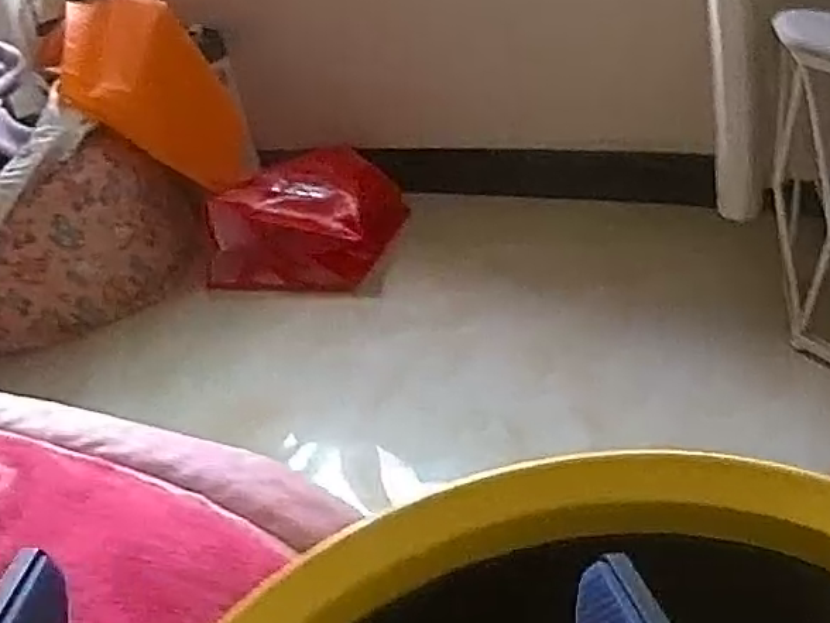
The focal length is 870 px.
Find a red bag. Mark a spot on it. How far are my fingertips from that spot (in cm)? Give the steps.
Where the fingertips would meet: at (331, 587), depth ≈ 12.9 cm
Red bag: at (301, 218), depth ≈ 148.8 cm
Forward = object depth - fingertip depth = 148.8 - 12.9 = 135.9 cm
Right of the fingertips ≈ -4.0 cm
Down from the fingertips ≈ -26.0 cm
Total distance = √(forward² + right² + down²) = √(135.9² + (-4.0)² + (-26.0)²) = 138.4 cm
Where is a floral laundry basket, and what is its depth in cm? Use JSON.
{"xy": [47, 253], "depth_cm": 147.1}
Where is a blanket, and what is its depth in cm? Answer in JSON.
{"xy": [117, 550], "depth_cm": 33.1}
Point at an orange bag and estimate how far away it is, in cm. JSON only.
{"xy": [146, 84], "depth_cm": 146.9}
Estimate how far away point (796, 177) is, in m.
0.984
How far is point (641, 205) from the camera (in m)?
1.428
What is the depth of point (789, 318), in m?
1.067
